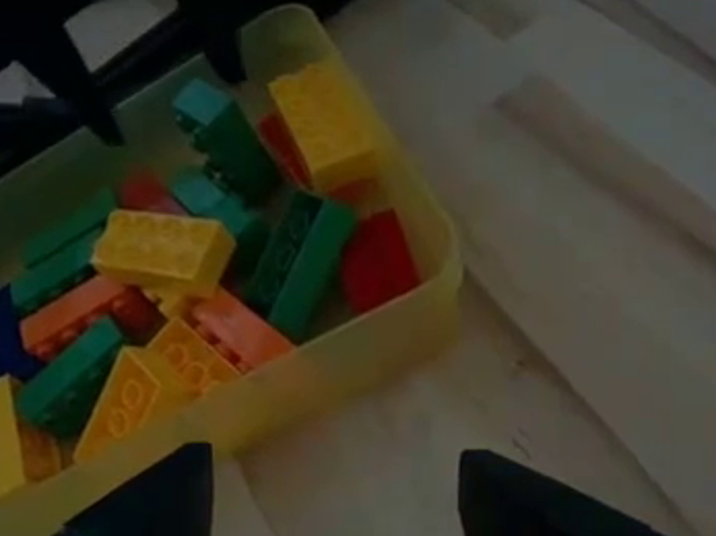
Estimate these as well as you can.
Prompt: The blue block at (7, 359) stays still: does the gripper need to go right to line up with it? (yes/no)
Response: No.

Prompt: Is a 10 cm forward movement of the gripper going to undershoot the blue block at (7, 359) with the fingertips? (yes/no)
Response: Yes.

